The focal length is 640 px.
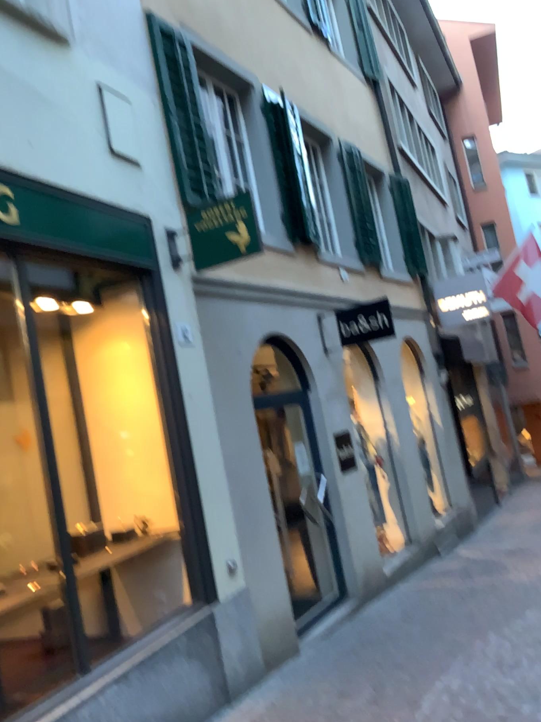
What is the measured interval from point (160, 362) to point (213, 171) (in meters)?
1.48

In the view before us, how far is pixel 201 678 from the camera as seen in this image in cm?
397

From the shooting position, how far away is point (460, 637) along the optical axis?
4.45m

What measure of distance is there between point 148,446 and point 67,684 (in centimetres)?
158

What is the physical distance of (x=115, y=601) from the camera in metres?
4.45

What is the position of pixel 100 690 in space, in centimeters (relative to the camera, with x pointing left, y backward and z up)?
(87, -329, -168)

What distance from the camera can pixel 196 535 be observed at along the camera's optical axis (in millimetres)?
4318

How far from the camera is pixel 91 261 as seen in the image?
12.9 ft

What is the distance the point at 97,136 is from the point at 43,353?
1.61m

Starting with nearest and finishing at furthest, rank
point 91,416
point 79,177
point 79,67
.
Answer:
point 79,177 < point 79,67 < point 91,416

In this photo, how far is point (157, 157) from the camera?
4.70 m

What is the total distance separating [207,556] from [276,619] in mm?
936

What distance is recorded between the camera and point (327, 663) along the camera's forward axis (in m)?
4.55

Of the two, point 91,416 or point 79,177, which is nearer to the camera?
point 79,177

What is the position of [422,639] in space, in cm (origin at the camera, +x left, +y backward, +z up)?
(-108, -458, -199)

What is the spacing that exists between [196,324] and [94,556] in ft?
5.85

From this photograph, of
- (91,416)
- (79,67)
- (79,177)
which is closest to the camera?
(79,177)

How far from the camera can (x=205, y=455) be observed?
4542mm

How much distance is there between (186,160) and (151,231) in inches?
25.8

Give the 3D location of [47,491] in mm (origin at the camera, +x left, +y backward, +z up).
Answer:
(1164, -3335, -676)

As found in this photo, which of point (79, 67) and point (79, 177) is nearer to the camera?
point (79, 177)

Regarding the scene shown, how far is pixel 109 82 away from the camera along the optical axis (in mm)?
4361
